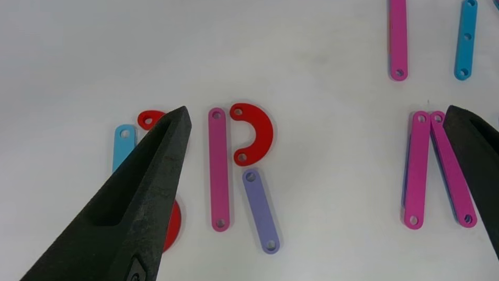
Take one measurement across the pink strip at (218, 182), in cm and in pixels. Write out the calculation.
Actual size ~ 12.9 cm
Edge pixels: (217, 108), (220, 231)
Apparent size = sqrt((220 - 217)**2 + (231 - 108)**2) = 123 px
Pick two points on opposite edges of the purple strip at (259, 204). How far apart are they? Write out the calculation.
Actual size ~ 8.9 cm
Edge pixels: (249, 169), (273, 253)
Apparent size = sqrt((273 - 249)**2 + (253 - 169)**2) = 87 px
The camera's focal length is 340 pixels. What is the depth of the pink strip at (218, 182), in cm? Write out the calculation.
Distance = focal length * actual size / apparent size = 340 * 12.9 / 123 = 35.7 cm
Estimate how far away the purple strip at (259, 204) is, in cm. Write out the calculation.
Distance = focal length * actual size / apparent size = 340 * 8.9 / 87 = 34.8 cm
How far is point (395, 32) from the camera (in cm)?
41.5
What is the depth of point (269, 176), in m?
0.358
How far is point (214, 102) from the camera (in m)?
0.376
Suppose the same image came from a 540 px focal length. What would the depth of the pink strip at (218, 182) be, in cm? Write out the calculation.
Distance = focal length * actual size / apparent size = 540 * 12.9 / 123 = 56.6 cm
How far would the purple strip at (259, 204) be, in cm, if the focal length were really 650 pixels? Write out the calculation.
Distance = focal length * actual size / apparent size = 650 * 8.9 / 87 = 66.5 cm
